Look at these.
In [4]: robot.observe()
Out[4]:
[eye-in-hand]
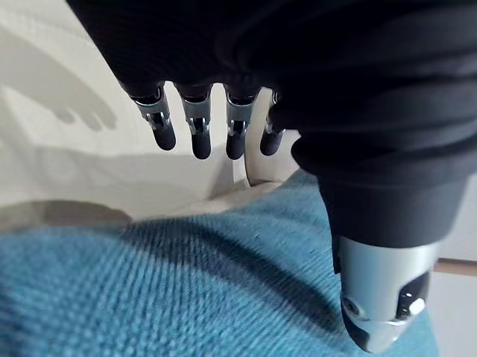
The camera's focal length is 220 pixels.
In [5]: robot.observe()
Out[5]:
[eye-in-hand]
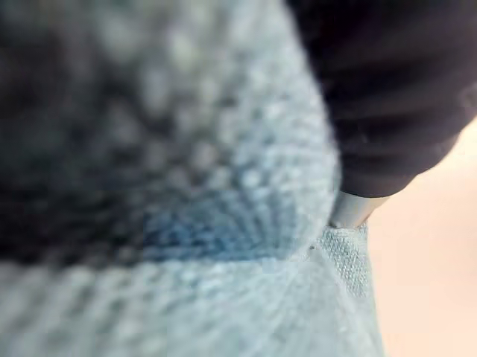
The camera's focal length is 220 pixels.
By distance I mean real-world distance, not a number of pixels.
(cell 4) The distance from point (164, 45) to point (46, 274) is 8.3cm.
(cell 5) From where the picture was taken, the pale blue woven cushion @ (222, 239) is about 8.5cm away.
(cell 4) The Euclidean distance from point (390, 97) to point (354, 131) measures 1.0cm.
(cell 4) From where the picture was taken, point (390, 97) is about 5.0cm away.
